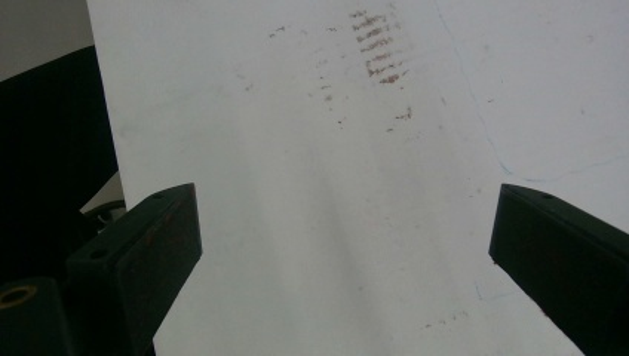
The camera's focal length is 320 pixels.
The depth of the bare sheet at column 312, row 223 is 258 mm.
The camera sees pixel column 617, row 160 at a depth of 259 mm.
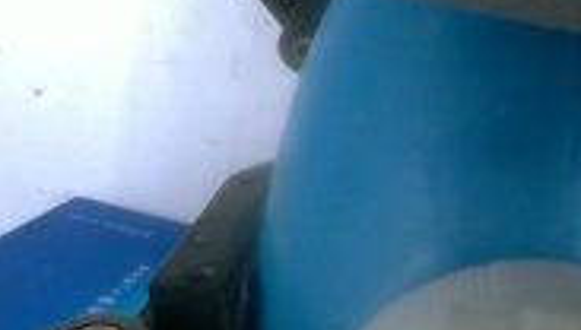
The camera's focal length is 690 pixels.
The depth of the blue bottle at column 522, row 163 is 67 mm.
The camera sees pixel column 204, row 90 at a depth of 389 mm.
